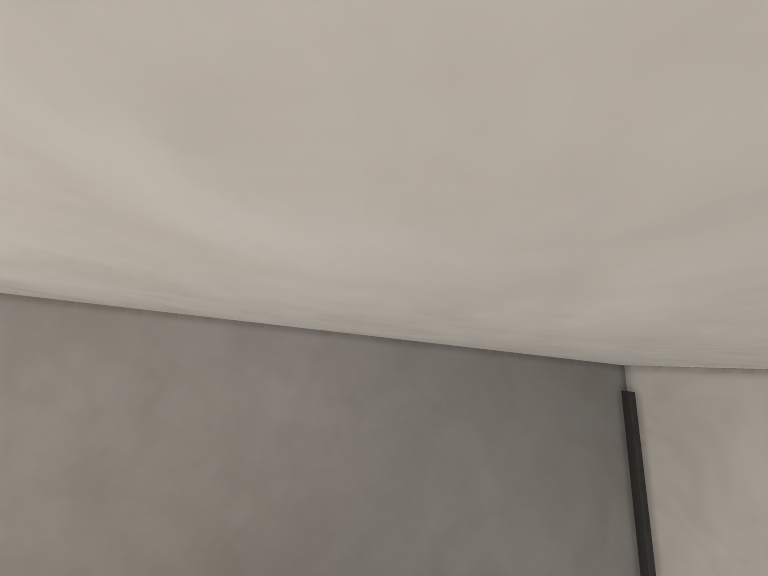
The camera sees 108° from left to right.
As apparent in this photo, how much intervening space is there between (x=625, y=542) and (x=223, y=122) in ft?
7.860

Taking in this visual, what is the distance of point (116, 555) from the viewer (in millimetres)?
1205

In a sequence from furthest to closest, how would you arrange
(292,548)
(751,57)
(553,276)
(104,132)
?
(292,548) → (553,276) → (104,132) → (751,57)

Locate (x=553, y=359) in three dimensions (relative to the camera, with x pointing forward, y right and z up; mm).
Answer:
(1682, 1013, -427)

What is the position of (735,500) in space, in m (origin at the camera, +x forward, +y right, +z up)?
(1.186, 1.481, -0.896)

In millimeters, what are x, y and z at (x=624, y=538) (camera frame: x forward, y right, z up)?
(1495, 1278, -1331)

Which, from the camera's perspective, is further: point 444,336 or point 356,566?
point 356,566

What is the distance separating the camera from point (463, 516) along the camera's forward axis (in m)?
1.418

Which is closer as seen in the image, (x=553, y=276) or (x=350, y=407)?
(x=553, y=276)

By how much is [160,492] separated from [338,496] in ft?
2.633

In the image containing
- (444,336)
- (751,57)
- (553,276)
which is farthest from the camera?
(444,336)

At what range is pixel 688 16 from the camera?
0.333 ft

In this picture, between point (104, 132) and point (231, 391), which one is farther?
point (231, 391)

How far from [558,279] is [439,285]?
0.551ft

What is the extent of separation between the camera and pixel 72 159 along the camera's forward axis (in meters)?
0.227

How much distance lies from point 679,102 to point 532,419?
5.925 feet

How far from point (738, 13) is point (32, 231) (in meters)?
0.716

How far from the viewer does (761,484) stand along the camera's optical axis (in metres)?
1.121

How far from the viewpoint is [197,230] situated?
34.5 centimetres

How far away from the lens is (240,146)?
19.2 centimetres

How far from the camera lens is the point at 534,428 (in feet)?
5.149

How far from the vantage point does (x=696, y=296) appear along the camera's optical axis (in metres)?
0.389

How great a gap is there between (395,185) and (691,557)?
87.41 inches
